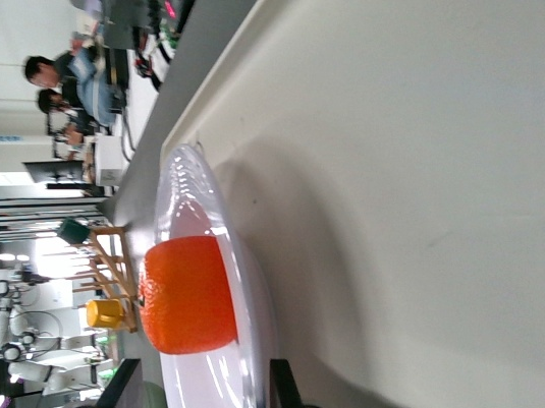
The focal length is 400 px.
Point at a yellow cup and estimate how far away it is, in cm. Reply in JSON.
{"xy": [104, 312], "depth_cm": 94.2}
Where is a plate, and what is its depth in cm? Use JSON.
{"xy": [215, 387], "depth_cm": 28.5}
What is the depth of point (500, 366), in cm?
9.3
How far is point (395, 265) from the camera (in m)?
0.123
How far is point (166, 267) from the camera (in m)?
0.208
